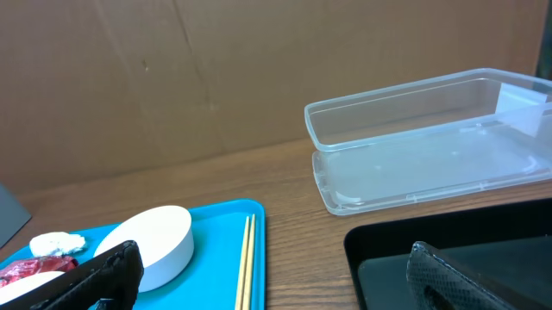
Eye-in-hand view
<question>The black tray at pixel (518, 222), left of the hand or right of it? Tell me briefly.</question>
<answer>The black tray? right.</answer>
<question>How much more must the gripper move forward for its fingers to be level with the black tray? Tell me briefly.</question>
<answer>Approx. 16 centimetres.</answer>
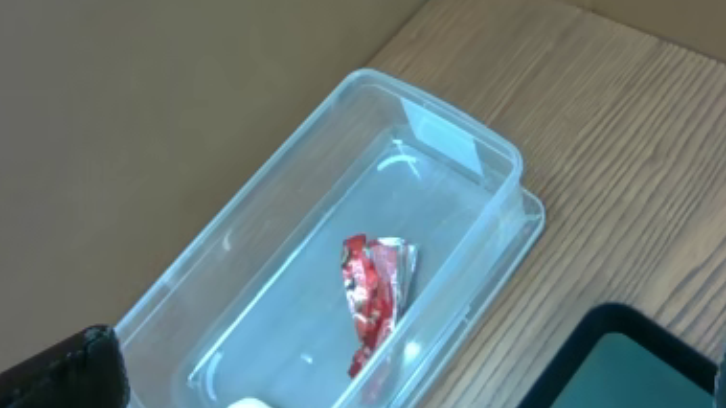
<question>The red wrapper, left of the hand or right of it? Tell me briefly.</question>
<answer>The red wrapper? left.</answer>
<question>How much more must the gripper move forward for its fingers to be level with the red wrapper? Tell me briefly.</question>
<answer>Approx. 35 centimetres.</answer>
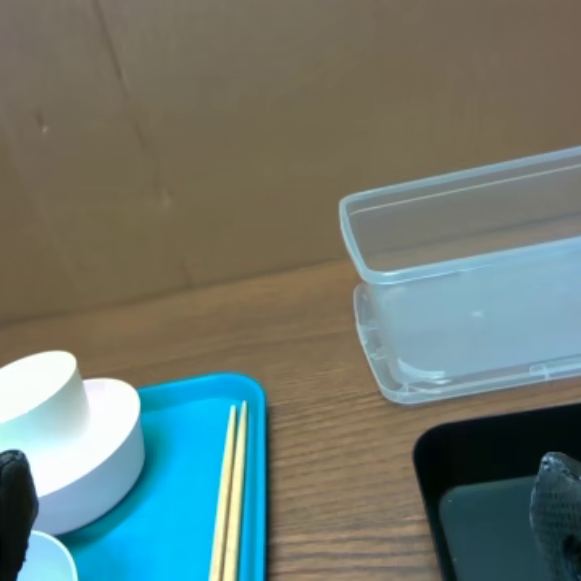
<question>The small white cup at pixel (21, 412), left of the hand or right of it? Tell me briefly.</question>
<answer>The small white cup at pixel (21, 412)? left.</answer>
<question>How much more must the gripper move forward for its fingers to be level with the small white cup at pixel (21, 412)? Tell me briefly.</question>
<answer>Approx. 18 centimetres.</answer>
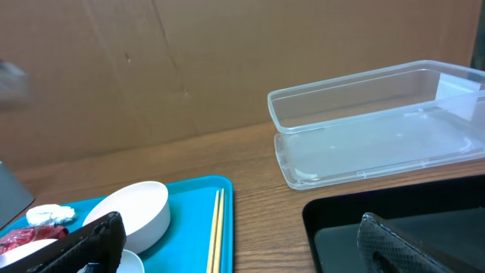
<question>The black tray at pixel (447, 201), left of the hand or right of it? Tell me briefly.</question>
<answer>The black tray? right.</answer>
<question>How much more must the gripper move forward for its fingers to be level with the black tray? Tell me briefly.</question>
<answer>Approx. 16 centimetres.</answer>
